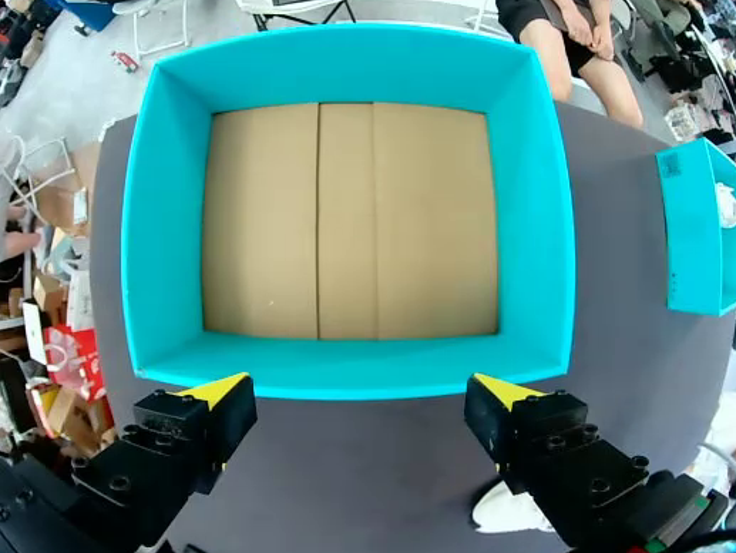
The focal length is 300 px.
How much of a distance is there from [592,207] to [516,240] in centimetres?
19.1

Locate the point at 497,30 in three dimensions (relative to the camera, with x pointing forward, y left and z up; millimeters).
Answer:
(1034, -666, 1227)

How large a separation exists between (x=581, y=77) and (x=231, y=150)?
1.131 m

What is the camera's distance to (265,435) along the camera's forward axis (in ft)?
1.123

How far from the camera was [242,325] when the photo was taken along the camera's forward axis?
1.080 feet

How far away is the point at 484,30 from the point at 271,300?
5.216 feet

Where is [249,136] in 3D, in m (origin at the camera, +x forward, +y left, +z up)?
(0.318, 0.144, 0.170)

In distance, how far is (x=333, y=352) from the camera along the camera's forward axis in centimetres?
28.8

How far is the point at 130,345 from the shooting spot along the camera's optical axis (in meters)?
0.193

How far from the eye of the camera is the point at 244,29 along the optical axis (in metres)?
1.038

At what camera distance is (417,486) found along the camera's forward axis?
35.3 cm

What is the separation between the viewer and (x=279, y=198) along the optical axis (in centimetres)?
32.4

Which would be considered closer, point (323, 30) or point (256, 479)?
point (323, 30)

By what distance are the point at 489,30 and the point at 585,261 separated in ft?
4.648

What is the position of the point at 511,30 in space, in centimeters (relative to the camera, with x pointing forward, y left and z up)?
(63.7, -46.8, 77.6)

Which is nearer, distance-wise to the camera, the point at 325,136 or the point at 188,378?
the point at 188,378

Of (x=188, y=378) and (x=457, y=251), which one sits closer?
(x=188, y=378)

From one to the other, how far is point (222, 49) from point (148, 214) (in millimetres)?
168

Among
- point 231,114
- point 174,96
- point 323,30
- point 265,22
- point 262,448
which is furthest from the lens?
point 265,22

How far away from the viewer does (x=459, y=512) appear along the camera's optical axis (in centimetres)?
35.8

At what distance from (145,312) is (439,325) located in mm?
304

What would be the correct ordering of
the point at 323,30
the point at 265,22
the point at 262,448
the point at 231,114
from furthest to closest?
the point at 265,22 > the point at 262,448 > the point at 231,114 > the point at 323,30

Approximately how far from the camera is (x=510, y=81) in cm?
24.4
